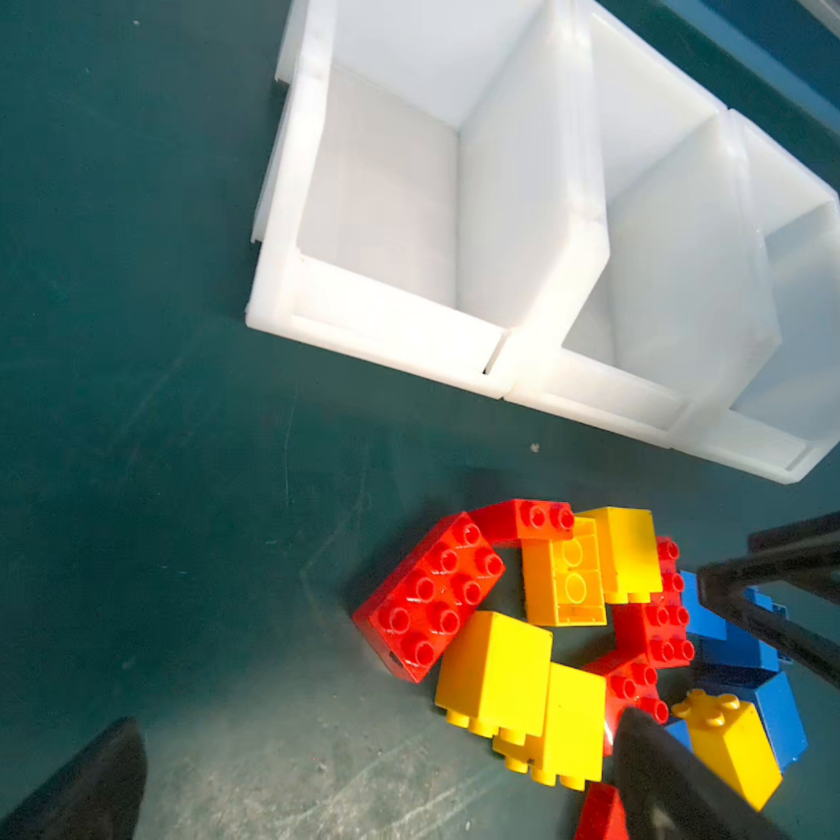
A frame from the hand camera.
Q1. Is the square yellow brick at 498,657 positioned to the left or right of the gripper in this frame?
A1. right

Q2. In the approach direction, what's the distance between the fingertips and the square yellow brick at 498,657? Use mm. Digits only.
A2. 68

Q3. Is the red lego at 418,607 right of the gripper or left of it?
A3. right

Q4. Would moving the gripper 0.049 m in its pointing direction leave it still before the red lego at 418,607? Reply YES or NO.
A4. YES

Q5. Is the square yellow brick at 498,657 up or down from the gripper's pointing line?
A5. down

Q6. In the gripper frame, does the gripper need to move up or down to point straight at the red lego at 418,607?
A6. down

